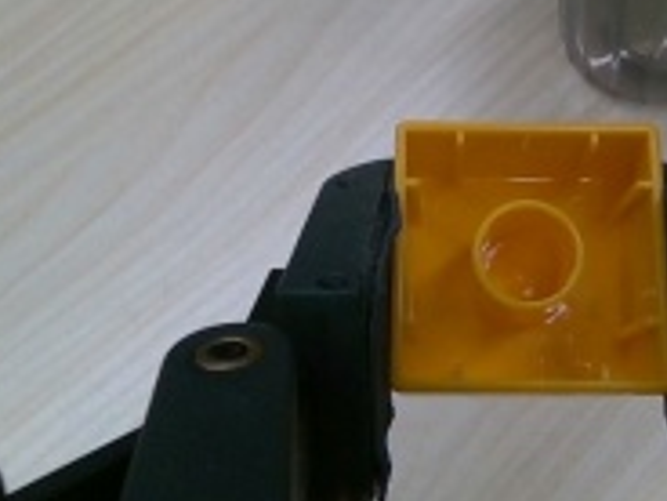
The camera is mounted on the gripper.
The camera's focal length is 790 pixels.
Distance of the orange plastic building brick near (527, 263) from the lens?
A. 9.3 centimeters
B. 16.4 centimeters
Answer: A
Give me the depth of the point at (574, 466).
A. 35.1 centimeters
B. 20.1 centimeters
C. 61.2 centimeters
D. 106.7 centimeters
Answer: B
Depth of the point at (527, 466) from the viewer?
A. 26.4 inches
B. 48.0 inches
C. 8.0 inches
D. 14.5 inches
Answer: C
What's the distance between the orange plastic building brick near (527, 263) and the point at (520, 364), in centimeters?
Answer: 1.2 centimeters
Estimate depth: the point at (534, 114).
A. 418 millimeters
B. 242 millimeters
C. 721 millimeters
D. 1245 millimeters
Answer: B
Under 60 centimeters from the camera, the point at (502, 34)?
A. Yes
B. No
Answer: A
